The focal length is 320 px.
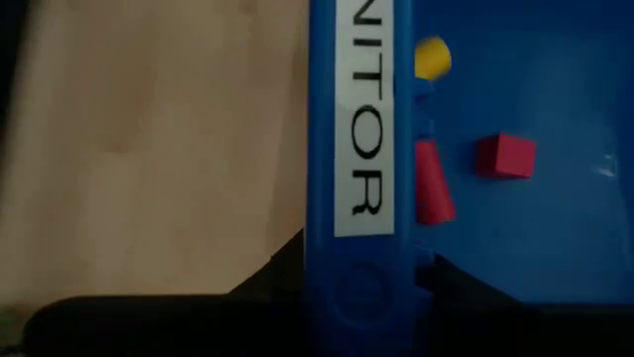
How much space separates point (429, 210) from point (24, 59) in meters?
0.391

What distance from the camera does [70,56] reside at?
0.303 m

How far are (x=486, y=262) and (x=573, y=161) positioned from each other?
0.119 meters

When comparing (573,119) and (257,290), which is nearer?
(257,290)

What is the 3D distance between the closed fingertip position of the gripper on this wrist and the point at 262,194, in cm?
20.2

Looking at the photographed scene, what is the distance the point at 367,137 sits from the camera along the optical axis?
2.54 inches

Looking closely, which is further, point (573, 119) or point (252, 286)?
point (573, 119)

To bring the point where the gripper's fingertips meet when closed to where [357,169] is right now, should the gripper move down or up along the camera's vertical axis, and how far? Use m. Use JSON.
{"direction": "up", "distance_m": 0.021}

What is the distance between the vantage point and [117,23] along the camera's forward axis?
30.9cm

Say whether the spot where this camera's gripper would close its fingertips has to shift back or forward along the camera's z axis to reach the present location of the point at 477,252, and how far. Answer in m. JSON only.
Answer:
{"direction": "forward", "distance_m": 0.152}

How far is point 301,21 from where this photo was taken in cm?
31.8

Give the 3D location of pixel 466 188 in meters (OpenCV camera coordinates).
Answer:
(0.120, 0.008, 0.264)

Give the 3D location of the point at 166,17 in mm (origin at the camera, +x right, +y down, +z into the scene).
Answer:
(-152, -160, 311)

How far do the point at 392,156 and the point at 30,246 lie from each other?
36.0cm

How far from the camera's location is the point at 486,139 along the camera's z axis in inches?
10.00

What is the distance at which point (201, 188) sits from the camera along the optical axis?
29.8 centimetres

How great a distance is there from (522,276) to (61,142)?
42.7 cm

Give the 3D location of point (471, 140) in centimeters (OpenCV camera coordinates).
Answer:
(12.6, -3.3, 26.7)

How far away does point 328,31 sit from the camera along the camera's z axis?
66mm

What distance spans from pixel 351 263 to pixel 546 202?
11.06 inches

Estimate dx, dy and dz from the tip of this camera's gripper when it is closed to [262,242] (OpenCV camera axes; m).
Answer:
(-0.065, 0.040, 0.188)

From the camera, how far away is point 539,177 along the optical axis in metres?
0.271

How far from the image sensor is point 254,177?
301 millimetres

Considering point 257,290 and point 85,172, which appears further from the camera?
point 85,172
